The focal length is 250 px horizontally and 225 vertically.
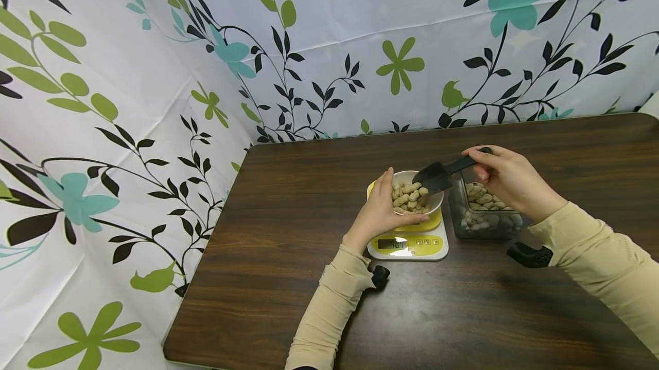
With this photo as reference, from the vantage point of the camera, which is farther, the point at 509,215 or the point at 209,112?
the point at 209,112

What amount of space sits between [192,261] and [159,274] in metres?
0.072

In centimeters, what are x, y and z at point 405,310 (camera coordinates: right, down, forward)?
(12.0, 23.5, 41.7)

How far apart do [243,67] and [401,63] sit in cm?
35.8

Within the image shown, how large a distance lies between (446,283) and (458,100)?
468 mm

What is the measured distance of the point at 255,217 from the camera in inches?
24.00

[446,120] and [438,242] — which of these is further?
[446,120]

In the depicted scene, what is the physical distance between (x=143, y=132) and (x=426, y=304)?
24.02 inches

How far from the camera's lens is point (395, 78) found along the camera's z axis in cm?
57.1

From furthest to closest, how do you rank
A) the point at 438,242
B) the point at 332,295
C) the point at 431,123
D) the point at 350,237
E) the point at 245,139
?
the point at 245,139
the point at 431,123
the point at 438,242
the point at 350,237
the point at 332,295

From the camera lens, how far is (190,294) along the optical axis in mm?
519

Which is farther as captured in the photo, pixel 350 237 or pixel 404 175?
pixel 404 175

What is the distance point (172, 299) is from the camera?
1.636 ft

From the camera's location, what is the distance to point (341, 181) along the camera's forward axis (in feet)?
2.074

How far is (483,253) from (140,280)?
2.045 feet

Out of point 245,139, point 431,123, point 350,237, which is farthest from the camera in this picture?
point 245,139

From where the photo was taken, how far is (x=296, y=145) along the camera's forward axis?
767mm

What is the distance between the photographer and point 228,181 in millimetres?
680

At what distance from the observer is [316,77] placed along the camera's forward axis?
22.50 inches

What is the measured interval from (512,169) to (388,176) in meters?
0.184

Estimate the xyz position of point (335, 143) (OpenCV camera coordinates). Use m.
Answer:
(0.006, -0.135, 0.738)

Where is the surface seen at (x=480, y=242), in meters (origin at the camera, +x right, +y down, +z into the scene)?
(0.272, 0.119, 0.461)

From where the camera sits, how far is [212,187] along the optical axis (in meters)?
0.624
